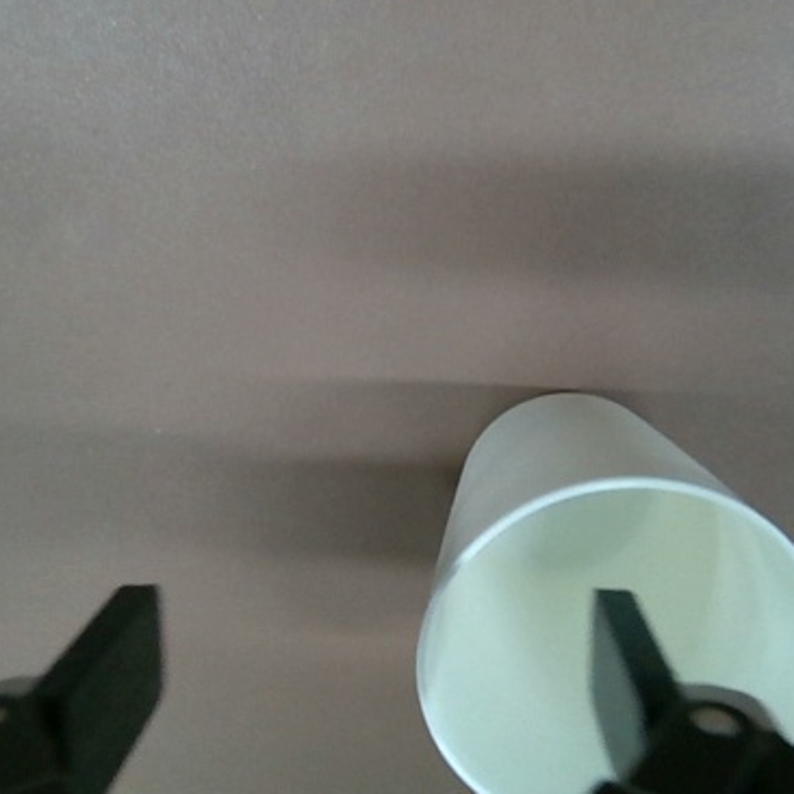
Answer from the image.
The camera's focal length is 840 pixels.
how far is the white cup located at 523,643 in front of gripper along the direction its pointing
Round it. 4 cm
Horizontally speaking, is the white cup located at 523,643 right of the tool tip? Reply YES or NO. YES
